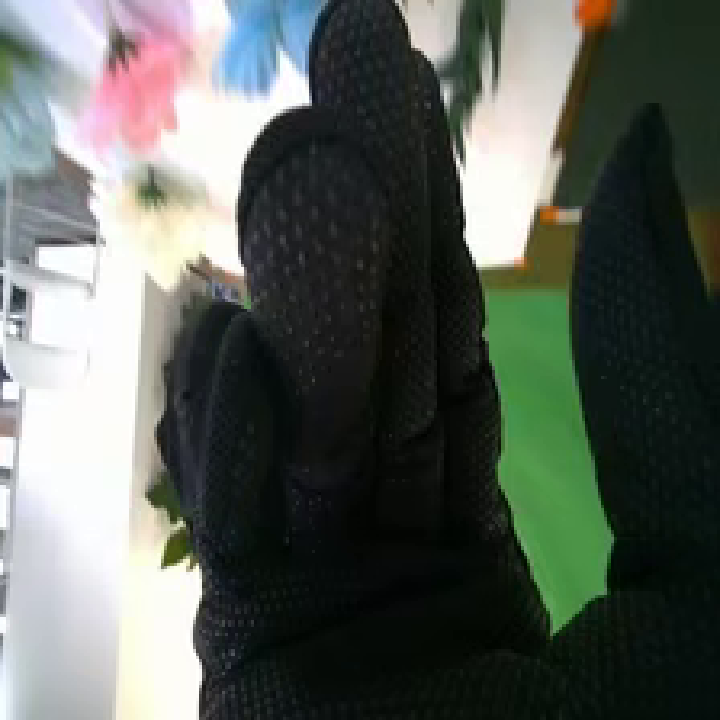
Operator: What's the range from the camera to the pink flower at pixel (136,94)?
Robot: 0.14 m
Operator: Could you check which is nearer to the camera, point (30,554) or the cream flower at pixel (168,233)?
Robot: The cream flower at pixel (168,233)
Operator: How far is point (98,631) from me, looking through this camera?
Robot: 2.58 m
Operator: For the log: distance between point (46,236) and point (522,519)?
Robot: 3.44 m
